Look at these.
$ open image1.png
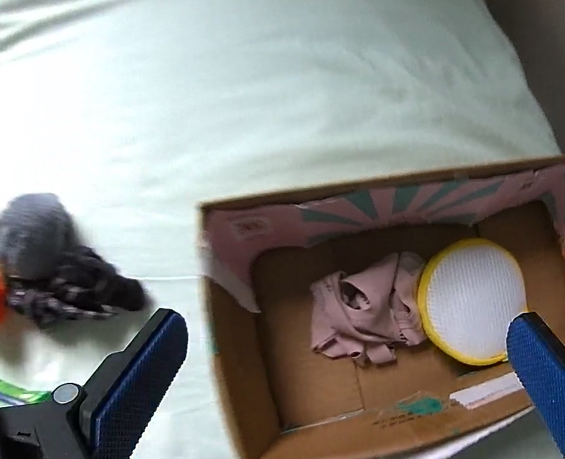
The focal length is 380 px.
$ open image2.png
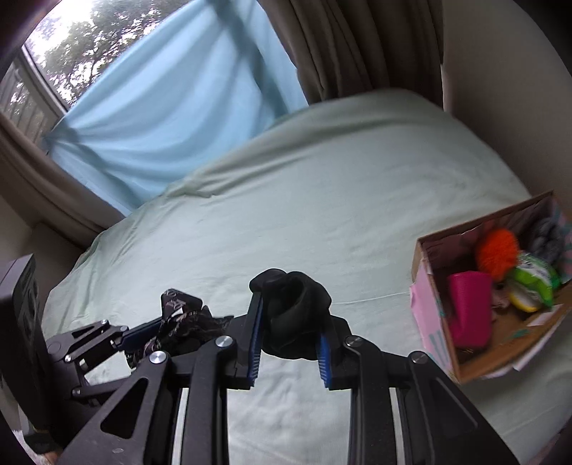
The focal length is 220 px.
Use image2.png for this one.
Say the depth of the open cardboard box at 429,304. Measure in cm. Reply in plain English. By my estimate, the open cardboard box at 429,304 is 19.8 cm from the camera.
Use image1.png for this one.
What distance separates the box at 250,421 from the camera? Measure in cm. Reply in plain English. The depth of the box at 250,421 is 21.6 cm.
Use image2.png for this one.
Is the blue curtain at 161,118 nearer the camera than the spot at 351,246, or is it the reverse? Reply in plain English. Measured from the camera, the closer of the blue curtain at 161,118 and the spot at 351,246 is the spot at 351,246.
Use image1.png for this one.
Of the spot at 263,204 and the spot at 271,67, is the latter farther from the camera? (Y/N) Y
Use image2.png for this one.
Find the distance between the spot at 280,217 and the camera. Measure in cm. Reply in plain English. Along the camera's viewing axis, the spot at 280,217 is 44.4 cm out.
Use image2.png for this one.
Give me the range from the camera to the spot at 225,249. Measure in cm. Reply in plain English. From the lens, the spot at 225,249 is about 45.9 cm away.
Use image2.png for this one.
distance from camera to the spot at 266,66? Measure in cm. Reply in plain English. Looking through the camera, the spot at 266,66 is about 62.9 cm away.
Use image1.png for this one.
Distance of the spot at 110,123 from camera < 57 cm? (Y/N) Y
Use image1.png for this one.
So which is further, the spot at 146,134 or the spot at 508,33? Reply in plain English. Between the spot at 146,134 and the spot at 508,33, the object deeper in the scene is the spot at 508,33.
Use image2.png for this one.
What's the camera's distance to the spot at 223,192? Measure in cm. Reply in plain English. From the lens, the spot at 223,192 is about 56.8 cm away.
